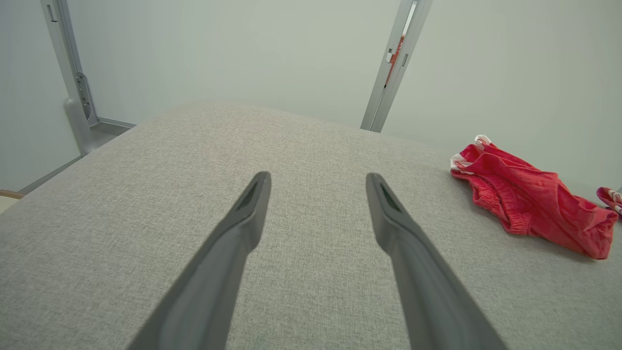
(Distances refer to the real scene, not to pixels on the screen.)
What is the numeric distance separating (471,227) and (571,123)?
794 millimetres

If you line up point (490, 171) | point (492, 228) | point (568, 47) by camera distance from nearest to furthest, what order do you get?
point (492, 228) → point (490, 171) → point (568, 47)

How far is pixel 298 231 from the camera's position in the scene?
0.229m

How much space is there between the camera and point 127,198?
0.750 feet

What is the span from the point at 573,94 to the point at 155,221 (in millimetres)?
1063

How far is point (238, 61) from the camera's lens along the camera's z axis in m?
0.732

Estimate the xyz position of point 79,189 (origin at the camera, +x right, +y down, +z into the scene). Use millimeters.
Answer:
(-235, 25, 231)

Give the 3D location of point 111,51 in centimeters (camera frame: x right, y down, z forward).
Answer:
(-65.9, -37.7, 75.2)

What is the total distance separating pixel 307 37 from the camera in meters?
0.676

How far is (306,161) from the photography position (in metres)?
0.328

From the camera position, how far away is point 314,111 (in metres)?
0.788

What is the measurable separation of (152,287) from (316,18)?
2.308 ft

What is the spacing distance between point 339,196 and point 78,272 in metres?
0.240

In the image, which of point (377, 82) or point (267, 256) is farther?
point (377, 82)

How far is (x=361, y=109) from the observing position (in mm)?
770

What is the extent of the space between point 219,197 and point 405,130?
69.6 cm

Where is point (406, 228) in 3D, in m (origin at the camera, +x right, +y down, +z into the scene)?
(0.030, 0.020, 0.074)

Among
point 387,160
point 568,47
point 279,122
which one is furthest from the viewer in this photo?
point 568,47

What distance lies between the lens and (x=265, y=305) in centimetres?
17.5

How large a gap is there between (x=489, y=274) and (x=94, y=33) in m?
1.139

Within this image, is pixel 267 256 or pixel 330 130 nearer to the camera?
pixel 267 256

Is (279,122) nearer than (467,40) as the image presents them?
Yes

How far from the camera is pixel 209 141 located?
13.17 inches
